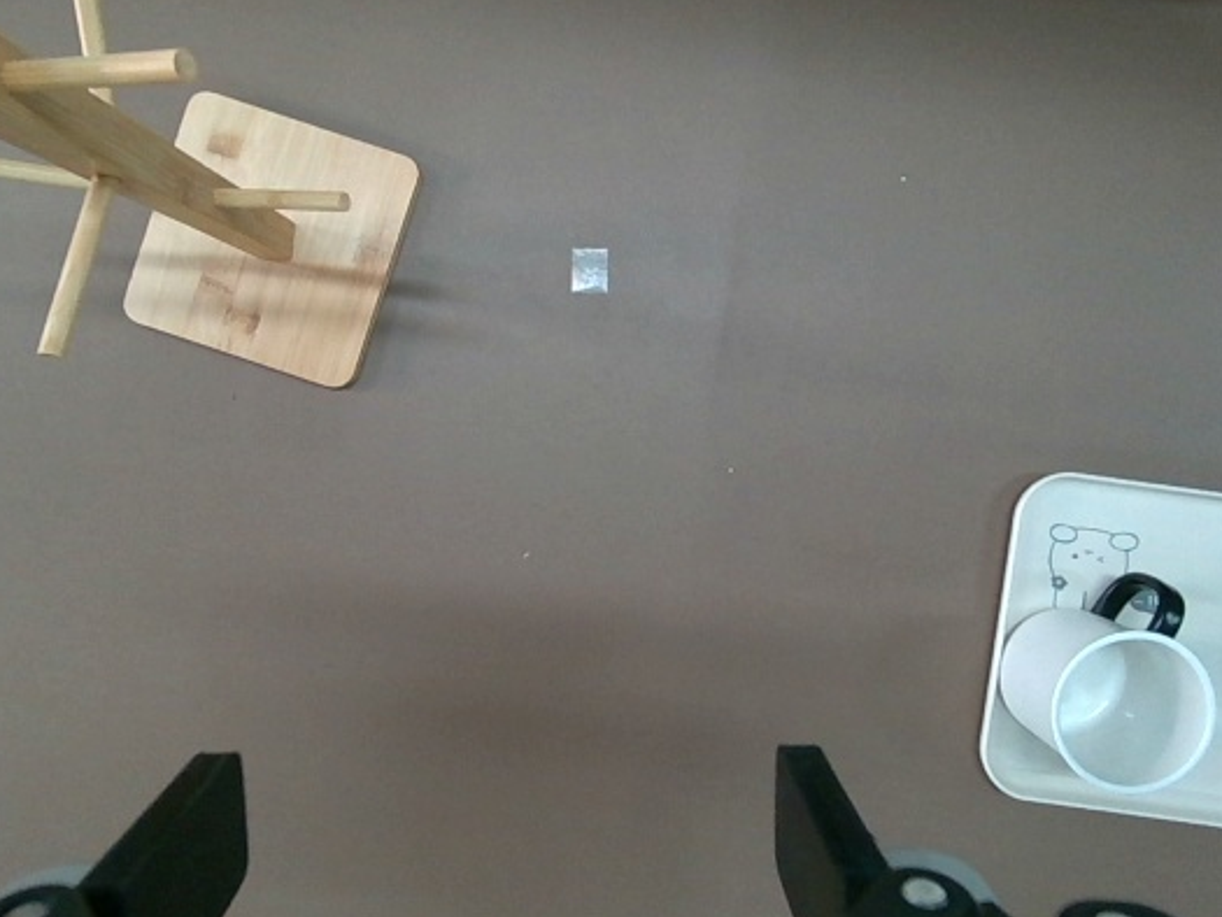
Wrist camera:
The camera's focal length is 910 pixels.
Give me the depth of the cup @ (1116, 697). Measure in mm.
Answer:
Depth: 583 millimeters.
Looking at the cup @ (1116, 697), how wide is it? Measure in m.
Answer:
Looks like 0.101 meters.
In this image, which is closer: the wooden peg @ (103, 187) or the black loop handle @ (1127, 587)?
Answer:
It looks like the wooden peg is nearer.
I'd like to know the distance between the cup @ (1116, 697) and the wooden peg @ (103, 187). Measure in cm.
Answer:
My estimate is 65.1 centimeters.
